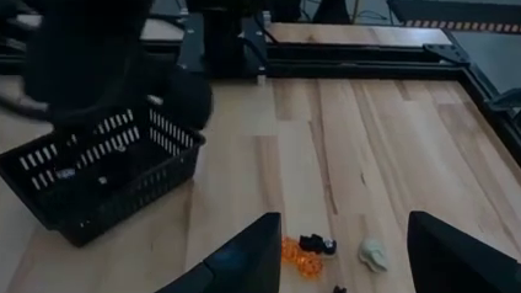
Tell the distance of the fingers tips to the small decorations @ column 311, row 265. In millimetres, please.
~262 mm
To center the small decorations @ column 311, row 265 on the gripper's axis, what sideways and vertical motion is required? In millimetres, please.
left: 5 mm, down: 158 mm
